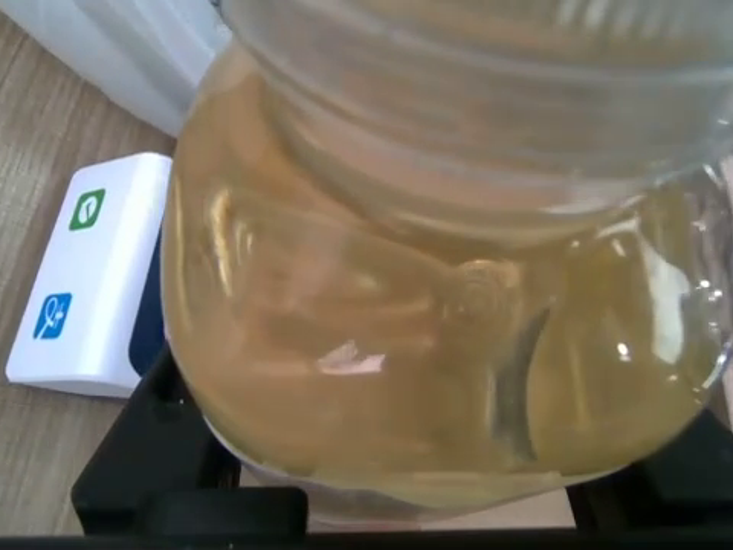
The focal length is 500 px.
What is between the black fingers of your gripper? A transparent container
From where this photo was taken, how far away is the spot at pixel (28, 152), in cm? 19.6 cm.
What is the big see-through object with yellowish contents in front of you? A clear jar of yellowish liquid
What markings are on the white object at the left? A green square and a blue square with white symbols
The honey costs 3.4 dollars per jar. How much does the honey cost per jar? The honey costs 3.4 dollars per jar.
